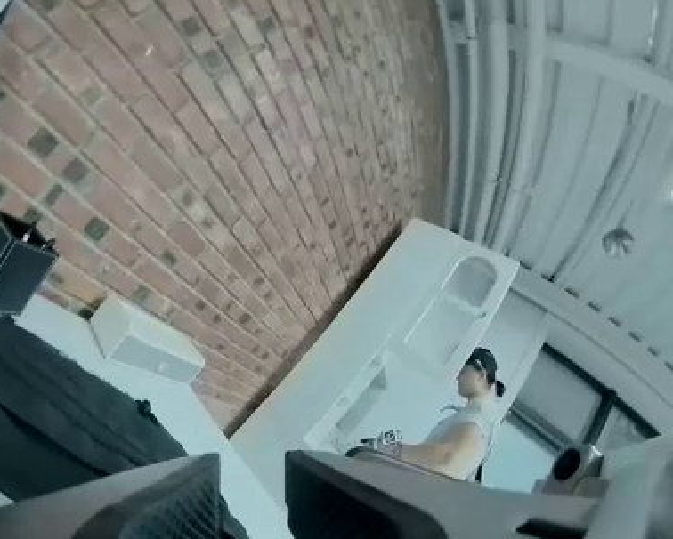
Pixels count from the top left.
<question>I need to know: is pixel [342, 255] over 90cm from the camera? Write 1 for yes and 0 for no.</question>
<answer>1</answer>
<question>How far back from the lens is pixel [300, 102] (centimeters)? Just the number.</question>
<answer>70.3</answer>
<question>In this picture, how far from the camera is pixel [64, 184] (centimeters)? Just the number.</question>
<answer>32.1</answer>
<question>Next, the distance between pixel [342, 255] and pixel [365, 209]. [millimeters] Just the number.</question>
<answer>219</answer>
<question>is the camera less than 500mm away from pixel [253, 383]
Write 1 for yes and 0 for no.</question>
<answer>0</answer>
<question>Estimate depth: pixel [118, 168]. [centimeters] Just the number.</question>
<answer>39.8</answer>
